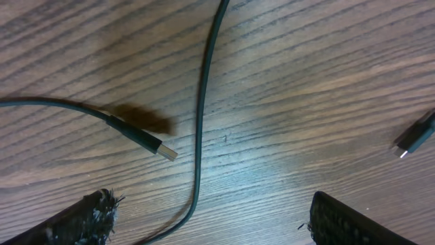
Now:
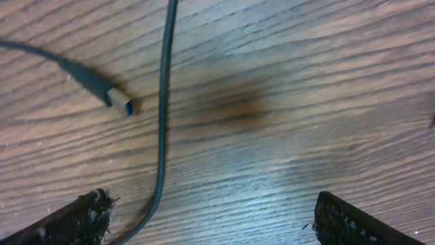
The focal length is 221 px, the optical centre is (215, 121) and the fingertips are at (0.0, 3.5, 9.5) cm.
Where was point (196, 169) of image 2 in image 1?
[221, 184]
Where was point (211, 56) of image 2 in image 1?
[236, 107]
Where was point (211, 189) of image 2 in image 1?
[231, 196]
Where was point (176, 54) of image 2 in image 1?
[206, 106]
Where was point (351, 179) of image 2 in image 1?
[331, 182]
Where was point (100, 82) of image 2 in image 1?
[145, 136]
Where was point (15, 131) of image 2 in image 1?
[65, 167]
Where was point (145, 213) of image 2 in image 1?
[182, 214]
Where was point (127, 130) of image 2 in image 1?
[165, 162]
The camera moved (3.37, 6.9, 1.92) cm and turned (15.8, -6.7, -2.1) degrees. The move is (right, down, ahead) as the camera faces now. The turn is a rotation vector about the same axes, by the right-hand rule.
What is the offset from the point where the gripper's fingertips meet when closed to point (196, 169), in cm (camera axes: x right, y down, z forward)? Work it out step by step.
Match in image 1: (221, 184)
Lens distortion: small
With the camera's turn undone = (221, 184) rotated by (-15.8, 6.7, 2.1) degrees = (246, 259)
Disparity in y = 259 - 169 = 90 px
Pixels from centre = 259 - 121 = 138 px
Depth = (focal length × move down - pixels from centre × move ahead) / disparity = (221 × 6.9 - 138 × 1.92) / 90 = (1524.9 - 264.96) / 90 = 1259.94 / 90 = 14.0 cm
Right of the camera = (x - centre x) × depth / focal length = (196 - 215) × 14.0 / 221 = -1.2 cm
Down from the camera = (y - centre y) × depth / focal length = (169 - 121) × 14.0 / 221 = 3.0 cm
From the fingertips = (right, down, depth) - fingertips = (-1.2, 3.0, 14.0) - (0.0, 3.5, 9.5) = (-1.2, -0.5, 4.5) cm
Between the fingers? no
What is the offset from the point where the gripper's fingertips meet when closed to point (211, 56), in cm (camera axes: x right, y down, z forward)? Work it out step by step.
Match in image 1: (236, 107)
Lens distortion: small
With the camera's turn undone = (236, 107) rotated by (-15.8, 6.7, 2.1) degrees = (263, 170)
Disparity in y = 170 - 56 = 114 px
Pixels from centre = 170 - 121 = 49 px
Depth = (focal length × move down - pixels from centre × move ahead) / disparity = (221 × 6.9 - 49 × 1.92) / 114 = (1524.9 - 94.08) / 114 = 1430.82 / 114 = 12.6 cm
Right of the camera = (x - centre x) × depth / focal length = (211 - 215) × 12.6 / 221 = -0.2 cm
Down from the camera = (y - centre y) × depth / focal length = (56 - 121) × 12.6 / 221 = -3.7 cm
From the fingertips = (right, down, depth) - fingertips = (-0.2, -3.7, 12.6) - (0.0, 3.5, 9.5) = (-0.2, -7.2, 3.1) cm
Between the fingers? no
